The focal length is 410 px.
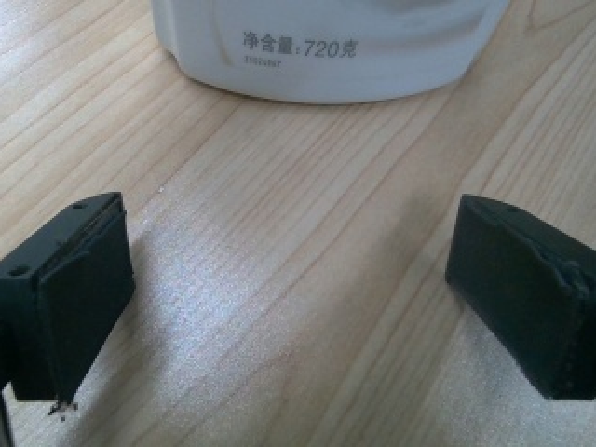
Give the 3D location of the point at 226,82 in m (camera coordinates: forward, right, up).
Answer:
(0.119, -0.022, 0.042)

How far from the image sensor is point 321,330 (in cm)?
9.8

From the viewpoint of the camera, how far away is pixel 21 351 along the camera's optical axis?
0.062 meters

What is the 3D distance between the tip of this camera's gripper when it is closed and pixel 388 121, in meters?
0.045

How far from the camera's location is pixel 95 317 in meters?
0.076

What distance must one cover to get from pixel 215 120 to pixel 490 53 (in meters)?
0.097

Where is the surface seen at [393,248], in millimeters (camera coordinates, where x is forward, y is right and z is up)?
(109, 25, -7)

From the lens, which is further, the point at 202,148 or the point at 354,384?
the point at 202,148

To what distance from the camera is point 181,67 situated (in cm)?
12.1

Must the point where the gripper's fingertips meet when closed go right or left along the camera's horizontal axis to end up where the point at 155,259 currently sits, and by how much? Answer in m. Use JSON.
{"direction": "left", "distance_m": 0.037}

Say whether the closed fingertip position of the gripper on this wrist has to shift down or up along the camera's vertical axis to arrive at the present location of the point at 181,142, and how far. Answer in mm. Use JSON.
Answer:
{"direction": "up", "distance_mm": 26}

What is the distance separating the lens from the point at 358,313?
0.101 meters

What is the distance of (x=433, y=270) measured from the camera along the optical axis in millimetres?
107

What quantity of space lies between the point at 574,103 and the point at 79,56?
0.161m

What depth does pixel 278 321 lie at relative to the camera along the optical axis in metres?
0.098

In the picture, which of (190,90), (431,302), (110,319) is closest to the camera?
(110,319)

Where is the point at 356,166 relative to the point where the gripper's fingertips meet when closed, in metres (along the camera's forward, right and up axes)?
(0.007, 0.016, 0.018)

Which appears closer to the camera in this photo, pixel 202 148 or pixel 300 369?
pixel 300 369

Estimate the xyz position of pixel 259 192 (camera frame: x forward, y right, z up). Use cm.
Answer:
(11.2, -1.1, 0.9)

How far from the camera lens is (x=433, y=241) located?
0.111 m

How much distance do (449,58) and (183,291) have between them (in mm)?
98

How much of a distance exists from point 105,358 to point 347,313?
5.8 centimetres

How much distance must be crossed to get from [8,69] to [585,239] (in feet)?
0.587

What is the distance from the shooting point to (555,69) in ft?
0.465

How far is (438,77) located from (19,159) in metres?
0.125

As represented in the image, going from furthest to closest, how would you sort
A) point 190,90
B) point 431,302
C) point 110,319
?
point 190,90
point 431,302
point 110,319

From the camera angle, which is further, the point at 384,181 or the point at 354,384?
the point at 384,181
